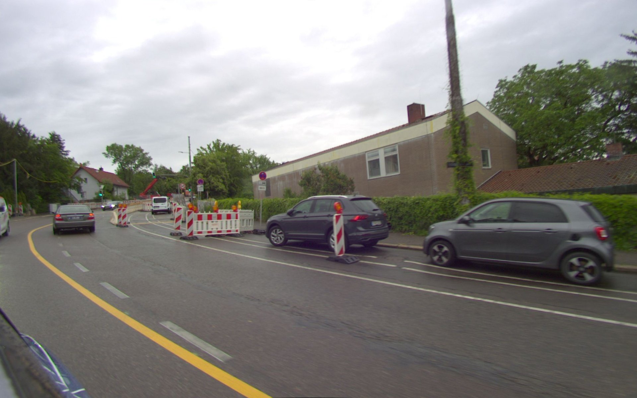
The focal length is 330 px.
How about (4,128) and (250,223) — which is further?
(4,128)

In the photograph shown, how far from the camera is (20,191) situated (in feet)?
133

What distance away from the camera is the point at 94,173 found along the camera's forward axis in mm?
69883

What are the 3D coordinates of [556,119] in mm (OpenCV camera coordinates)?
(19020, -5958, 25908)

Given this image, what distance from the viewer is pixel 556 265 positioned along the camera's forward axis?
19.8 feet

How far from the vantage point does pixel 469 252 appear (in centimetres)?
707

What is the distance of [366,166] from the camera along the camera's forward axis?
2588 cm

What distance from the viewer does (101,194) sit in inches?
2249

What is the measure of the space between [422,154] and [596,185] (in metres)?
8.96

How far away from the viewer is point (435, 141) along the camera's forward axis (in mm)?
20967

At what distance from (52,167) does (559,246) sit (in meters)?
58.9

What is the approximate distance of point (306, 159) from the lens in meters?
37.5

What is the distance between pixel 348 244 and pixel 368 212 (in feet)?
4.84

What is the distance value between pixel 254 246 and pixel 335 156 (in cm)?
1872

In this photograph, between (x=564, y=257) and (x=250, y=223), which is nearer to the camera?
(x=564, y=257)

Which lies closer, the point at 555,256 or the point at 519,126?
the point at 555,256

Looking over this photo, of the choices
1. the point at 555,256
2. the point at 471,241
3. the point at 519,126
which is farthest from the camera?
the point at 519,126

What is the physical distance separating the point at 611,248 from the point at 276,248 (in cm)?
843

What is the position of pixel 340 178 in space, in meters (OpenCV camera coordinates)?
(1.41, -1.00, 17.50)

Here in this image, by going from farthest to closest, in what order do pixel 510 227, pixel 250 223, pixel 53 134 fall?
pixel 53 134, pixel 250 223, pixel 510 227

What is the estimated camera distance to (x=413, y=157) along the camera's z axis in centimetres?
2210

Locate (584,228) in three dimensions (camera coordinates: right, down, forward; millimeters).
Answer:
(4795, 515, 5850)

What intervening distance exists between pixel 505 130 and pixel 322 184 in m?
18.5
